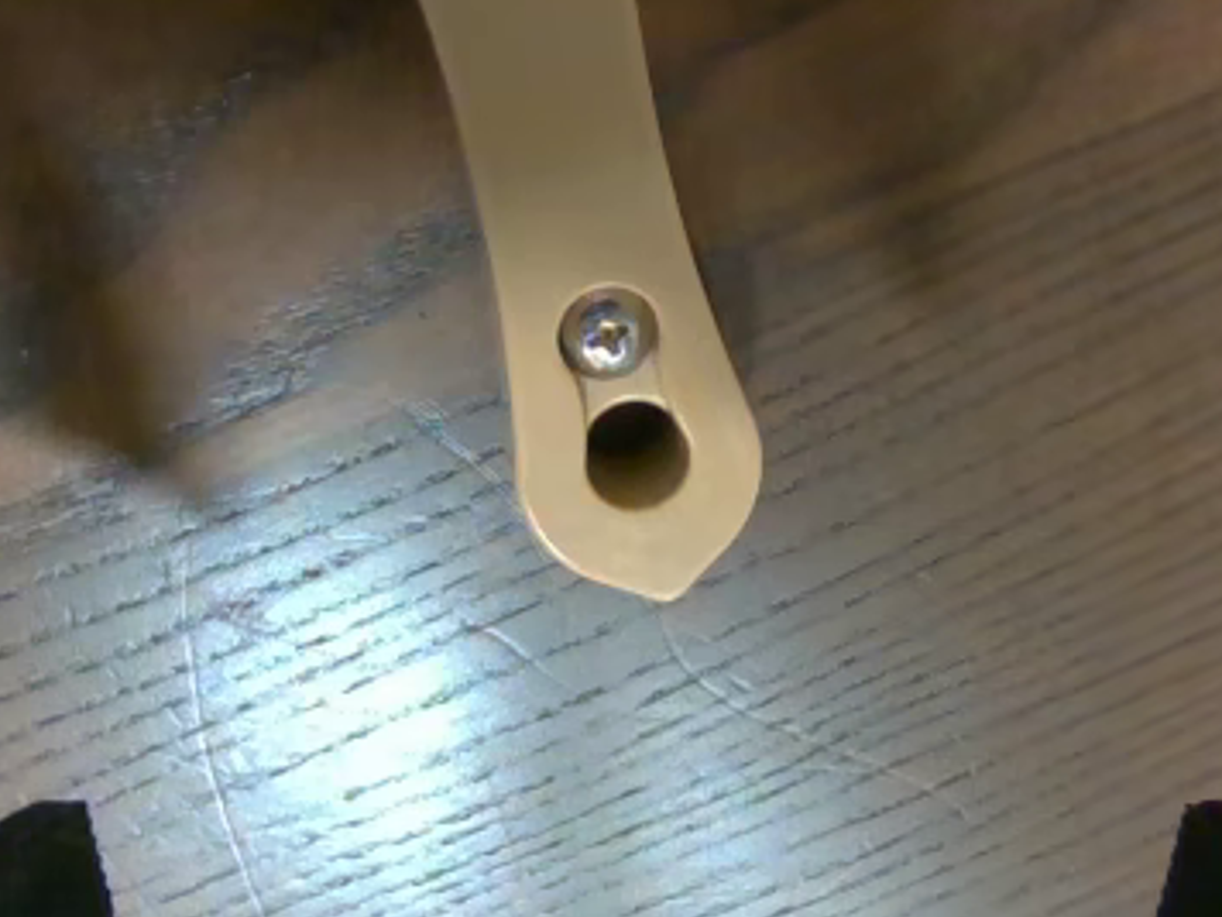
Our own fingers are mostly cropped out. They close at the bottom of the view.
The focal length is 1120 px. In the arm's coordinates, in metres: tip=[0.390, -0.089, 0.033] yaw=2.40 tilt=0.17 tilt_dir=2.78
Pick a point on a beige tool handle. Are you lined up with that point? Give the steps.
Beige tool handle: at (640, 461)
Going straight down, the gripper lands at: (568, 646)
Offset right in the image ≈ 0.006 m
Offset up in the image ≈ 0.027 m
Image right, in the arm's axes = (cos(yaw), sin(yaw)) = (cos(2.40), sin(2.40)) = (-0.737, 0.675)
Image up, in the arm's axes = (-sin(yaw), cos(yaw)) = (-0.675, -0.737)
Move = offset right · image right + offset up · image up = 0.006 · (-0.737, 0.675) + 0.027 · (-0.675, -0.737) = (-0.023, -0.016) m
New position = tip + move = (0.390, -0.089) + (-0.023, -0.016) = (0.367, -0.105) m
Length of the move = √((-0.023)² + (-0.016)²) = 0.028 m
Lined up (within 0.02 m)? 0.028 ≥ 0.02, so no
